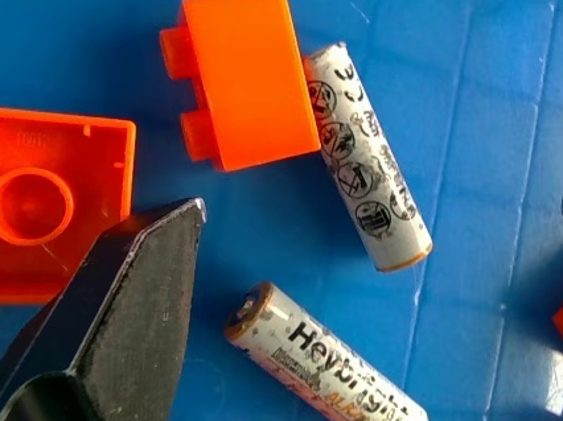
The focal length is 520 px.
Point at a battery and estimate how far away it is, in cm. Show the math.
Location: (271, 326)
Opposite edges: (309, 403), (351, 350)
Apparent size = sqrt((351 - 309)**2 + (403 - 350)**2) = 68 px
True size ~ 1.4 cm
Depth = focal length * true size / apparent size = 520 * 1.4 / 68 = 10.7 cm
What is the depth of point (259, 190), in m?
0.114
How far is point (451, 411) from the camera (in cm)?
13.3
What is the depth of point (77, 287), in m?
0.067
